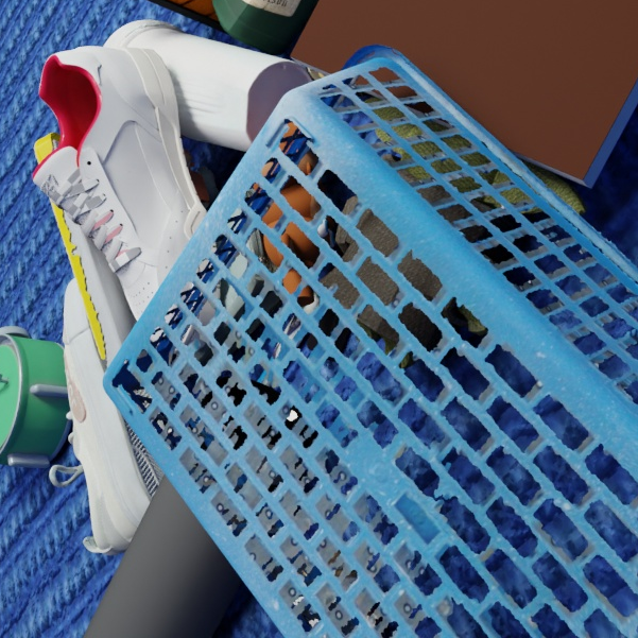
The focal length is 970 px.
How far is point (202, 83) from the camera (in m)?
0.729
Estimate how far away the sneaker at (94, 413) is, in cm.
79.2
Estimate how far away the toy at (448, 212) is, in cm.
57.0
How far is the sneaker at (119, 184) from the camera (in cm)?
69.7
